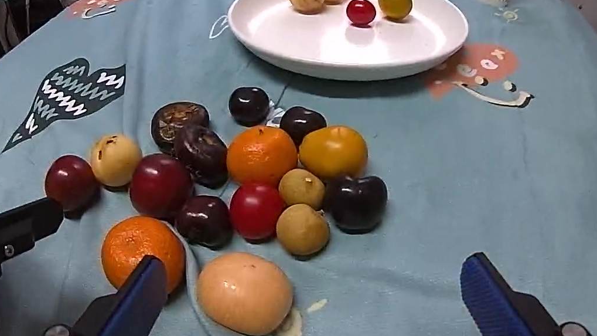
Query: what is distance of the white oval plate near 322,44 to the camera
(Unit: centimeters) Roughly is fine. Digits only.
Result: 36
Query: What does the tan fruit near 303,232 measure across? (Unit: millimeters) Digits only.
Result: 29
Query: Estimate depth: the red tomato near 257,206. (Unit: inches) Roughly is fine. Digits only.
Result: 8
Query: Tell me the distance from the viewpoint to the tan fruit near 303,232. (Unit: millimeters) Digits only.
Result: 185
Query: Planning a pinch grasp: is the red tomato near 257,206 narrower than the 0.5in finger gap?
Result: nope
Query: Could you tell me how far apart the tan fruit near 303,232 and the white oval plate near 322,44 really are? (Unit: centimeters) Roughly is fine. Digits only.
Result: 23
